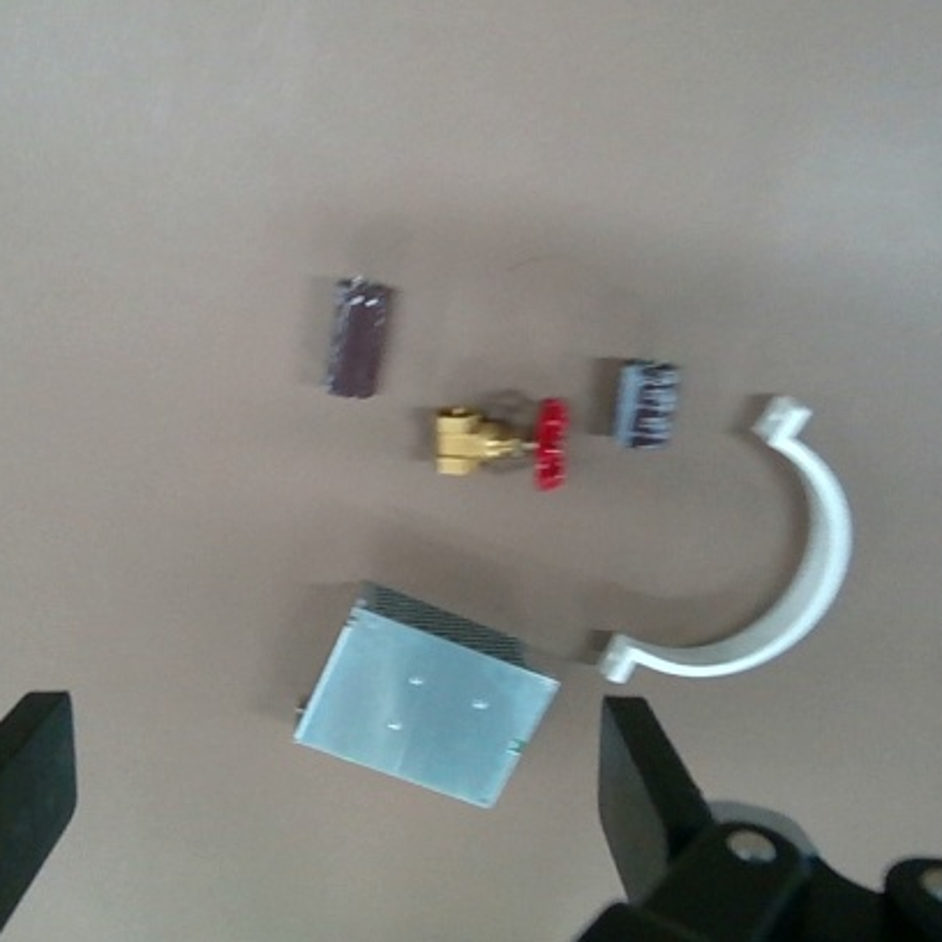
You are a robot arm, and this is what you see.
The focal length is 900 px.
Q: How wide do my fingers need to spread to hold the capacitor?
A: 1.2 inches
Q: what is distance of the capacitor to the camera
A: 19.2 inches
Q: Give me the longest visible dimension of the capacitor.
A: 2.6 inches
